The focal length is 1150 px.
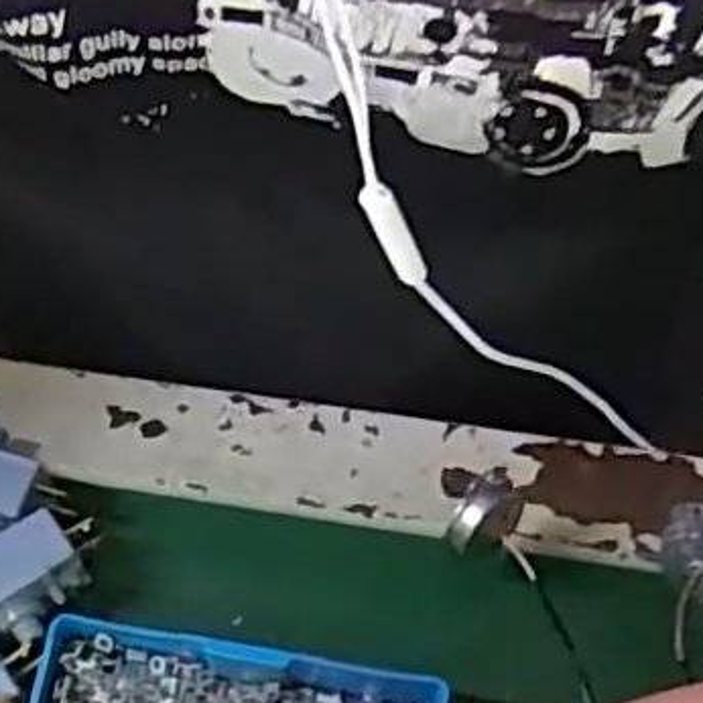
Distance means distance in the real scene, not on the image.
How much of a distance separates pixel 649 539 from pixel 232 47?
0.623 feet

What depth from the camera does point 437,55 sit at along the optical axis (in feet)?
0.87

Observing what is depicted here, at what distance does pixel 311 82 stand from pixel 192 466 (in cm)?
13.3

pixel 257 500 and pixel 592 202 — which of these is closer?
pixel 592 202

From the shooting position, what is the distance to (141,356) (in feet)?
1.25

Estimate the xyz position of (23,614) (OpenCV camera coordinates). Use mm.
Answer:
(-96, 77, 325)

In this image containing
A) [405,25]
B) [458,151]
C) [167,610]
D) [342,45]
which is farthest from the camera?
[167,610]

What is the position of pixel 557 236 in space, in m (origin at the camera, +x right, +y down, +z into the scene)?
(0.055, -0.030, 0.321)

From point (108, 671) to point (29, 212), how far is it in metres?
0.15

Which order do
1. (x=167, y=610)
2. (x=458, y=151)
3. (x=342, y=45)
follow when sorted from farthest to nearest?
(x=167, y=610) > (x=458, y=151) > (x=342, y=45)

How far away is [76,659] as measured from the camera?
12.57 inches

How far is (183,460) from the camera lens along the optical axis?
0.37m

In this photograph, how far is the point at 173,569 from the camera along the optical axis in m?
0.35

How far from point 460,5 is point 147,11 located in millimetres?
76

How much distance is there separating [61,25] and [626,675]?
24.2 cm

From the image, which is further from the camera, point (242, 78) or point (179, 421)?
point (179, 421)

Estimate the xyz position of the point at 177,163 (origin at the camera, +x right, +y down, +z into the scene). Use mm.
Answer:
(-56, -60, 376)

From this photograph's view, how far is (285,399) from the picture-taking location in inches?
14.97

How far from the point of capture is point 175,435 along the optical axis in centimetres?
37.1

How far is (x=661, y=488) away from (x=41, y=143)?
22.4 cm

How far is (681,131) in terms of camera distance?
0.907ft

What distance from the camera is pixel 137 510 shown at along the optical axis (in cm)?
36.0

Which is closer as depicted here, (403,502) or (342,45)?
(342,45)
